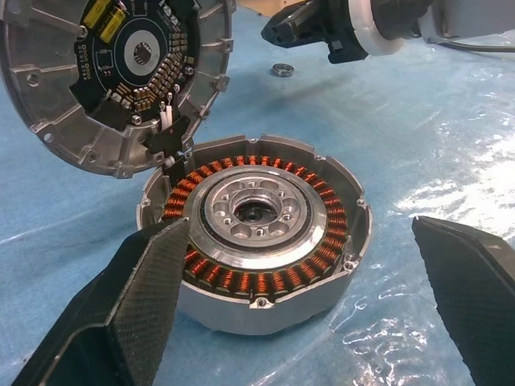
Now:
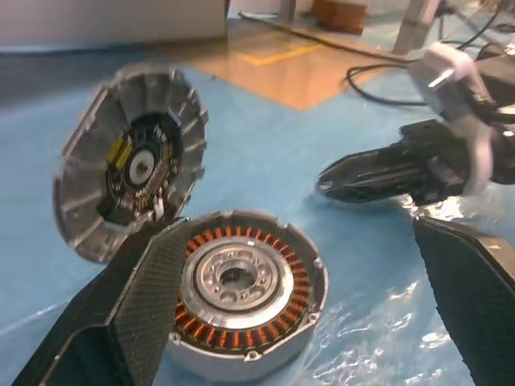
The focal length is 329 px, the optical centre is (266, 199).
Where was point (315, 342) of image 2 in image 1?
[349, 301]
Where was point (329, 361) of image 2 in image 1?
[364, 327]
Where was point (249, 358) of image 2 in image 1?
[256, 305]
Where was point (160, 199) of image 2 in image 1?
[168, 105]
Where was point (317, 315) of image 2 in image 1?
[354, 265]
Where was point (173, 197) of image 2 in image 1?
[186, 106]
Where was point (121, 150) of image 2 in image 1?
[108, 15]
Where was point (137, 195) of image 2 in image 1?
[136, 91]
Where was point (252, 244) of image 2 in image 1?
[280, 175]
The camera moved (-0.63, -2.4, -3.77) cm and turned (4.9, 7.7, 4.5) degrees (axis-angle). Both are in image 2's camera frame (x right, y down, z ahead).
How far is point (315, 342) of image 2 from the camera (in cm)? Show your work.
In image 1: (349, 301)
Lens distortion: small
With the camera's turn undone = (349, 301) rotated by (-4.9, -7.7, -4.5) degrees = (314, 324)
Shift in y = 324 - 342 = -18 px
Pixels from centre = 324 - 199 = 125 px
Depth = (focal length * move down - pixels from centre * move ahead) / shift = (329 * (-2.4) - 125 * (-3.77)) / (-18) = (-789.6 - (-471.25)) / (-18) = -318.35 / (-18) = 17.7 cm
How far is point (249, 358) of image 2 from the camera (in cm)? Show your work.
In image 1: (256, 305)
Lens distortion: small
With the camera's turn undone = (256, 305) rotated by (-4.9, -7.7, -4.5) degrees = (220, 341)
Shift in x = 220 - 249 = -29 px
Pixels from centre = 220 - 266 = -46 px
Depth = (focal length * move right - pixels from centre * move ahead) / shift = (329 * (-0.63) - (-46) * (-3.77)) / (-29) = (-207.27 - 173.42) / (-29) = -380.69 / (-29) = 13.1 cm
